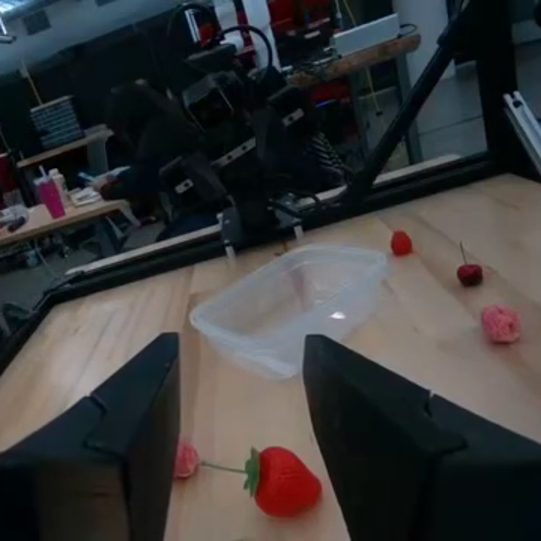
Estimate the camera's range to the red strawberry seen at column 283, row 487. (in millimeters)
286 millimeters.
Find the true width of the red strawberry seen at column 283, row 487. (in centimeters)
4.5 centimeters.
